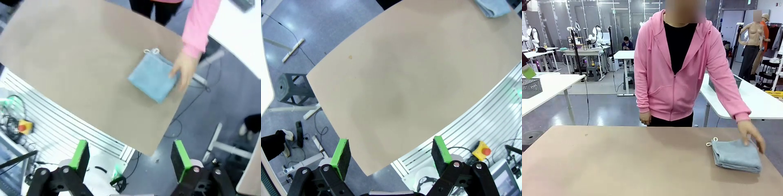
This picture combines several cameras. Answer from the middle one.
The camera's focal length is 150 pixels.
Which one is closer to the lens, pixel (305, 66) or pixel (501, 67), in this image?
Pixel (501, 67)
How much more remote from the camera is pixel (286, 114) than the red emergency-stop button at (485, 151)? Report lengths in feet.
3.8 ft
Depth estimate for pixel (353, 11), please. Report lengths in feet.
5.4 ft
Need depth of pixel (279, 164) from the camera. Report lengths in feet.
5.9 ft
